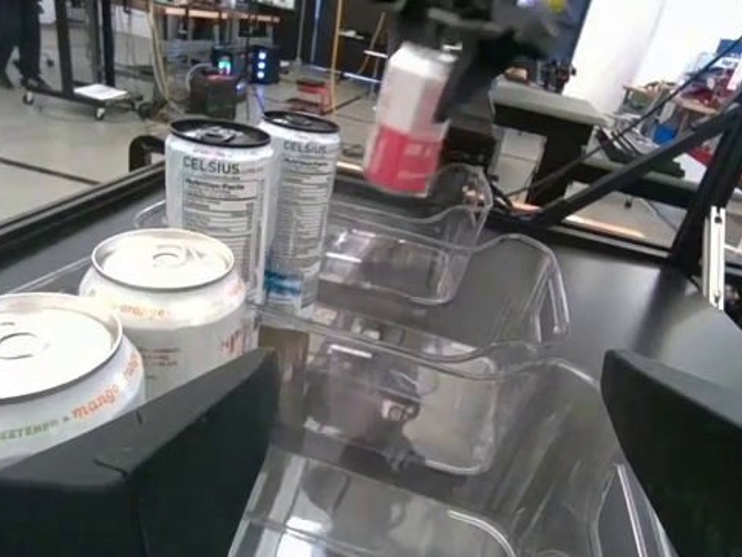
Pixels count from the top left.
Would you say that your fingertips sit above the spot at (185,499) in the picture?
Yes.

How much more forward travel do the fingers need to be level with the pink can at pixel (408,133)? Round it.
Roughly 34 cm.

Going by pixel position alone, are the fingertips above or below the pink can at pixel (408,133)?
Below.

